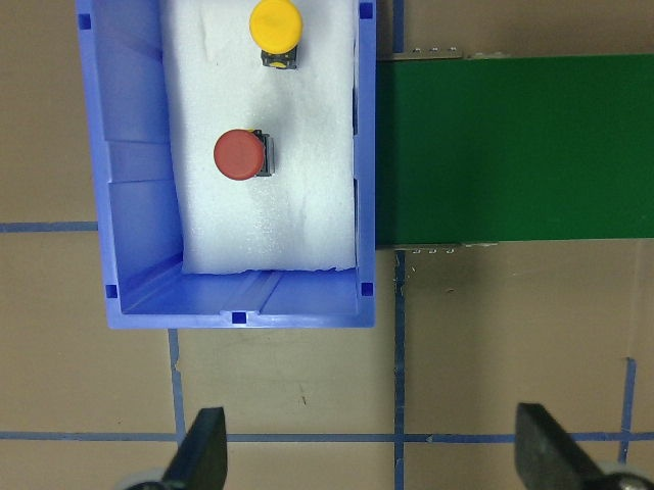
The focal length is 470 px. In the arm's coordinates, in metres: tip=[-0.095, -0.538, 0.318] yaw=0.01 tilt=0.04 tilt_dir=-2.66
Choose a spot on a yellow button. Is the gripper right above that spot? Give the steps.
Yellow button: pixel (276, 19)
Spot straight below the gripper: (357, 292)
Offset right in the image ~ -0.056 m
Offset up in the image ~ 0.197 m
Image right, in the arm's axes = (cos(yaw), sin(yaw)) = (cos(0.01), sin(0.01)) = (1.000, 0.010)
Image up, in the arm's axes = (-sin(yaw), cos(yaw)) = (-0.010, 1.000)
Move = offset right * image right + offset up * image up = -0.056 * (1.000, 0.010) + 0.197 * (-0.010, 1.000) = (-0.058, 0.196) m
New position = tip + move = (-0.095, -0.538) + (-0.058, 0.196) = (-0.153, -0.342) m
Length of the move = sqrt((-0.058)**2 + 0.196**2) = 0.204 m
Lined up (within 0.02 m)? 0.204 >= 0.02, so no
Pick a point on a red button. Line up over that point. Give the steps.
Red button: pixel (239, 153)
Spot straight below the gripper: (357, 292)
Offset right in the image ~ -0.087 m
Offset up in the image ~ 0.103 m
Image right, in the arm's axes = (cos(yaw), sin(yaw)) = (cos(0.01), sin(0.01)) = (1.000, 0.010)
Image up, in the arm's axes = (-sin(yaw), cos(yaw)) = (-0.010, 1.000)
Move = offset right * image right + offset up * image up = -0.087 * (1.000, 0.010) + 0.103 * (-0.010, 1.000) = (-0.088, 0.102) m
New position = tip + move = (-0.095, -0.538) + (-0.088, 0.102) = (-0.183, -0.436) m
Length of the move = sqrt((-0.088)**2 + 0.102**2) = 0.135 m
Lined up before the move (within 0.02 m)? 0.135 >= 0.02, so no
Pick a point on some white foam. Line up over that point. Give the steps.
White foam: pixel (287, 219)
Spot straight below the gripper: (357, 292)
Offset right in the image ~ -0.064 m
Offset up in the image ~ 0.047 m
Image right, in the arm's axes = (cos(yaw), sin(yaw)) = (cos(0.01), sin(0.01)) = (1.000, 0.010)
Image up, in the arm's axes = (-sin(yaw), cos(yaw)) = (-0.010, 1.000)
Move = offset right * image right + offset up * image up = -0.064 * (1.000, 0.010) + 0.047 * (-0.010, 1.000) = (-0.064, 0.046) m
New position = tip + move = (-0.095, -0.538) + (-0.064, 0.046) = (-0.159, -0.492) m
Length of the move = sqrt((-0.064)**2 + 0.046**2) = 0.079 m
Lined up before the move (within 0.02 m)? 0.079 >= 0.02, so no
